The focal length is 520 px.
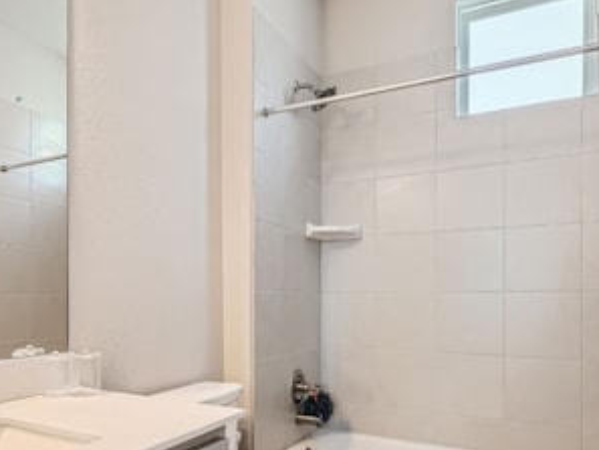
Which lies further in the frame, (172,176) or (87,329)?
(172,176)

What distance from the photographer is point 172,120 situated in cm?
193

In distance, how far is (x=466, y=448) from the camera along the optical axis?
8.09ft

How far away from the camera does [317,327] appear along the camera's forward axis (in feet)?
9.03

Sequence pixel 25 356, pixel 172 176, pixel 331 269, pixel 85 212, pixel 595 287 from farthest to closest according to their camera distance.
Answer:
pixel 331 269, pixel 595 287, pixel 172 176, pixel 85 212, pixel 25 356

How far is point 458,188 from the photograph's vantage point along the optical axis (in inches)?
104

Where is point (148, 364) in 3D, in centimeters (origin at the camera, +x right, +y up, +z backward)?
(-51, -47, -167)

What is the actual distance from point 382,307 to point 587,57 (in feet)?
4.58

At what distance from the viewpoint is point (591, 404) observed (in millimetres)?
2311

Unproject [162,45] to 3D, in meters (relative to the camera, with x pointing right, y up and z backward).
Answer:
(-0.50, 0.62, -1.91)

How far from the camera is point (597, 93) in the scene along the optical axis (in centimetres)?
250

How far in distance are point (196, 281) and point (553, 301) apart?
157cm

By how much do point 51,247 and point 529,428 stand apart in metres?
2.16

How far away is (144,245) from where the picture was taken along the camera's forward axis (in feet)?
5.63

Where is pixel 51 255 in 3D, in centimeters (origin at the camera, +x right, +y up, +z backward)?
(-70, -9, -139)

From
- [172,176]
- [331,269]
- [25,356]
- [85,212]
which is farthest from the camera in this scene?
[331,269]

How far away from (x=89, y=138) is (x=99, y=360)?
66cm

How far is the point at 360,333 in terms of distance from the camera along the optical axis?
2.72 meters

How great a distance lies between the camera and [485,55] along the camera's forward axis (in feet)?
9.35

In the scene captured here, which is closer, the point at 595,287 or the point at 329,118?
the point at 595,287

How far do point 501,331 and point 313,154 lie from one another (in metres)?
1.25

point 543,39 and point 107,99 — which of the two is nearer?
point 107,99

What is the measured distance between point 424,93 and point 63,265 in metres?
1.99
